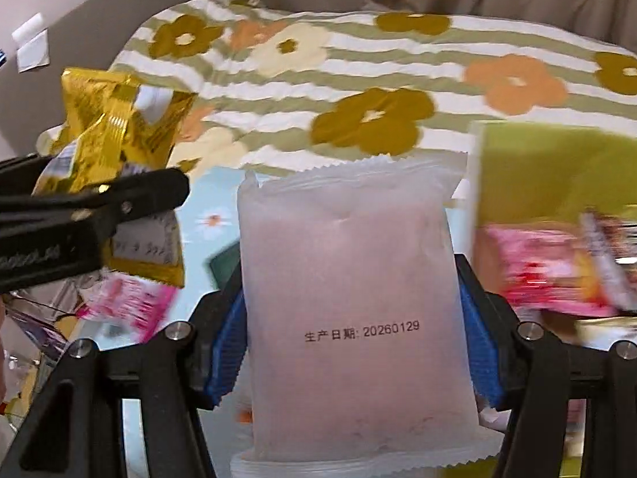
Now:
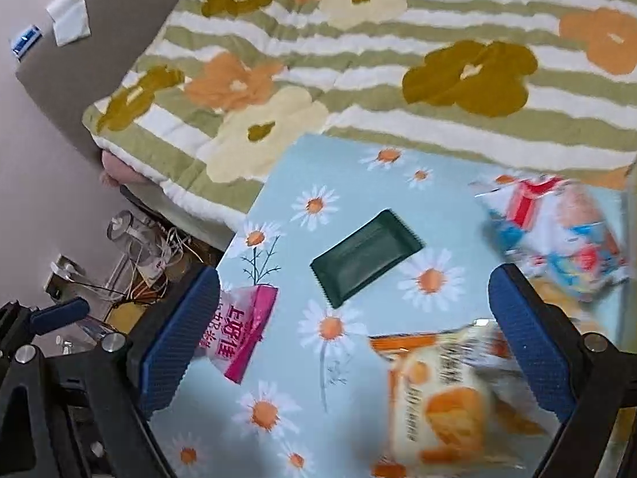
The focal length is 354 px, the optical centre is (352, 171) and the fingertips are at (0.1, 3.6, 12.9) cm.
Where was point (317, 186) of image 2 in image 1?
[217, 205]
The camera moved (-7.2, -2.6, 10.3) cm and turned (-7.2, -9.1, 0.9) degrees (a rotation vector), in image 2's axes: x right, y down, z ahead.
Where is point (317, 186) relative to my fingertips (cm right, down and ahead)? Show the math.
In image 1: (217, 205)
Lens distortion: too large to triangulate
Depth by eye ≈ 38.5 cm
Right of the camera = (x - centre x) * depth / focal length = (317 - 352) * 38.5 / 354 = -3.8 cm
Down from the camera = (y - centre y) * depth / focal length = (186 - 171) * 38.5 / 354 = 1.6 cm
From the fingertips = (right, down, depth) - fingertips = (-3.8, 1.6, 38.5) - (0.1, 3.6, 12.9) = (-3.9, -2.0, 25.6) cm
Would the fingertips close on that exact spot? no
